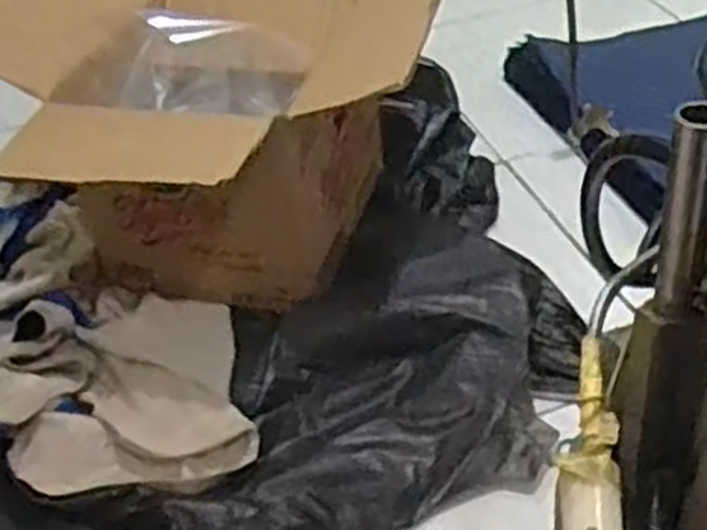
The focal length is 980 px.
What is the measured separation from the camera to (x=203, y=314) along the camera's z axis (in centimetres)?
99.1

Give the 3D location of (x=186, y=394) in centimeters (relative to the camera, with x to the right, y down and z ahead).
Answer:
(-14.5, 11.4, 88.4)

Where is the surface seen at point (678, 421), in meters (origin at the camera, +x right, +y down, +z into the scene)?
(0.118, 0.057, 0.344)

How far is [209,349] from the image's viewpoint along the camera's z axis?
0.923 m

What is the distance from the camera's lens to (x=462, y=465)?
82.1 centimetres

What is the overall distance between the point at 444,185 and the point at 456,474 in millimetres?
365

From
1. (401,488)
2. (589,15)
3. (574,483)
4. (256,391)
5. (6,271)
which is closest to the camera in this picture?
(574,483)

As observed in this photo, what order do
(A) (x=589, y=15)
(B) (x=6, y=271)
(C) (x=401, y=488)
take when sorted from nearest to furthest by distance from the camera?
(C) (x=401, y=488) < (B) (x=6, y=271) < (A) (x=589, y=15)

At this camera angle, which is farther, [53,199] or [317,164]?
[53,199]

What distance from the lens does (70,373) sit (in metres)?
0.907

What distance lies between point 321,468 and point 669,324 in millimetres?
559

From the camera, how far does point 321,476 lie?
838 millimetres

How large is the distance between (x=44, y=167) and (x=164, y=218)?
15.9 centimetres

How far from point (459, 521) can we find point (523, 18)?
996 millimetres

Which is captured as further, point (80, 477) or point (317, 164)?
point (317, 164)

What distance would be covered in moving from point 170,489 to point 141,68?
42.9 centimetres

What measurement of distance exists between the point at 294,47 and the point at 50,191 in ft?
1.120

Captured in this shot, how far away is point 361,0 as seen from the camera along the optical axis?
1009mm

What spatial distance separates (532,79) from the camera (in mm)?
1275

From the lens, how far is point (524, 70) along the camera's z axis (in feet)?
4.222

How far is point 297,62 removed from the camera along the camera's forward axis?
3.311 ft

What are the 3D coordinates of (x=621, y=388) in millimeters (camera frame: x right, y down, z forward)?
(97, 45, 347)

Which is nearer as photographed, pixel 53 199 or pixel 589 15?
pixel 53 199
